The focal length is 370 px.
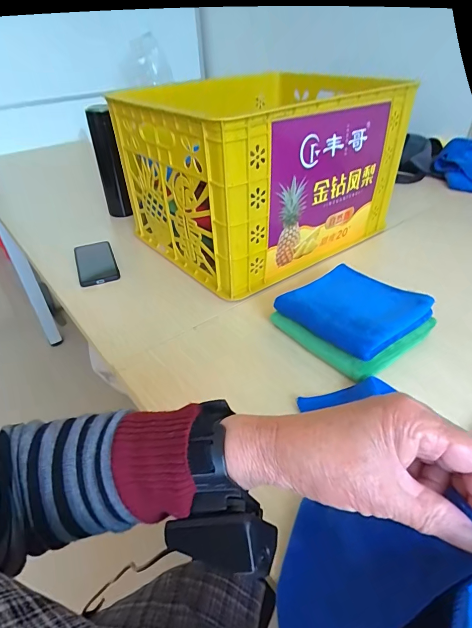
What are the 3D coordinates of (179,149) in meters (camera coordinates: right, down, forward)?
(-0.097, -0.286, 0.648)

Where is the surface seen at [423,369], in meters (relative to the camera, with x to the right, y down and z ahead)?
(0.253, 0.074, 0.504)

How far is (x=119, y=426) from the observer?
0.844ft

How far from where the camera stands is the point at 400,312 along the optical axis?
523 millimetres

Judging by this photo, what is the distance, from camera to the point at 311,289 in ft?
1.948

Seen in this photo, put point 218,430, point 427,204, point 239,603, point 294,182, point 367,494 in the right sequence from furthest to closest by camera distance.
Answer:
1. point 427,204
2. point 294,182
3. point 239,603
4. point 218,430
5. point 367,494

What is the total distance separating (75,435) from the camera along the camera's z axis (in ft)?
0.861

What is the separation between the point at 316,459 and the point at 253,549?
61 millimetres

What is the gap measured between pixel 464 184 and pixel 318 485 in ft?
3.968

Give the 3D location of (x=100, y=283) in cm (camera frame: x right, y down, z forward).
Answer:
(-27.2, -6.1, 75.2)

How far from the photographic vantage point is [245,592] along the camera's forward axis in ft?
1.704

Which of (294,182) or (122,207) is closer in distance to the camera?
(294,182)

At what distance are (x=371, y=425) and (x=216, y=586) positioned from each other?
450 mm

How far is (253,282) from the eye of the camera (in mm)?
673

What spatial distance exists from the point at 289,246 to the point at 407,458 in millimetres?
526

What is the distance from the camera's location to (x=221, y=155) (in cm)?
50.9

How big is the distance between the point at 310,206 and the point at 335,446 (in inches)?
21.25

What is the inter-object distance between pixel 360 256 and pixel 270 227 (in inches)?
10.27

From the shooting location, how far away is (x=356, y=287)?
0.590 meters

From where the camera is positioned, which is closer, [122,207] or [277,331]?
[277,331]

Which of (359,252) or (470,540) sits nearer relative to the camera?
(470,540)

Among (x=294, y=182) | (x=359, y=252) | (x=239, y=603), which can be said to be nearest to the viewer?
(x=239, y=603)

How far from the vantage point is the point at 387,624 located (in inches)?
8.86
